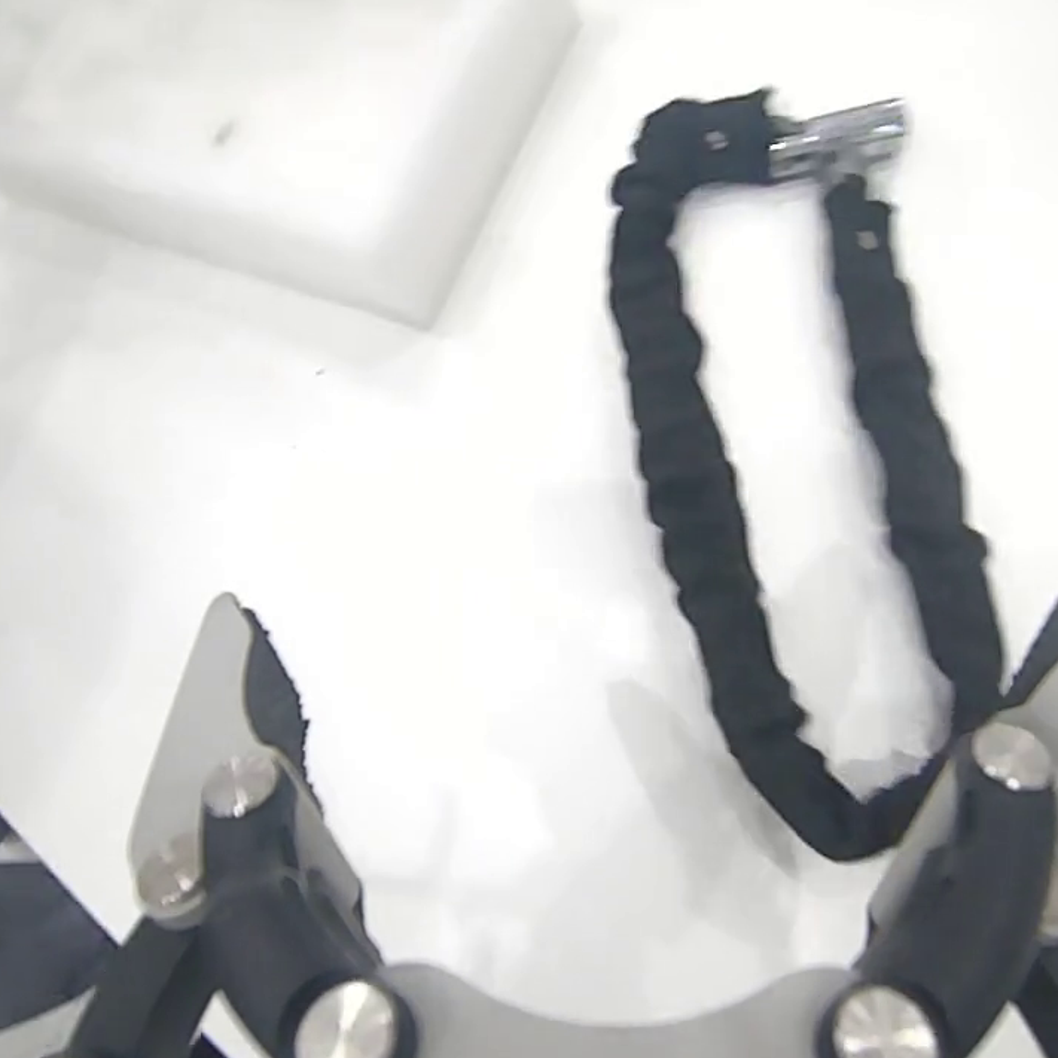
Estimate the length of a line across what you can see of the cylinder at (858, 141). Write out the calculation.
Physical size ≈ 5.2 cm
Edges: (769, 162), (910, 130)
Apparent size = sqrt((910 - 769)^2 + (162 - 130)^2) = 145 px
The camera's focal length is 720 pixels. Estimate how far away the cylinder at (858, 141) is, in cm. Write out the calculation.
Depth = focal length * physical size / apparent size = 720 * 5.2 / 145 = 25.8 cm
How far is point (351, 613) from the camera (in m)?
0.261
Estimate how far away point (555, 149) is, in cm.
28.7
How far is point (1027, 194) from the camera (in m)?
0.255
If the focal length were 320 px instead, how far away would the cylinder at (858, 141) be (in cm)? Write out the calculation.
Depth = focal length * physical size / apparent size = 320 * 5.2 / 145 = 11.5 cm
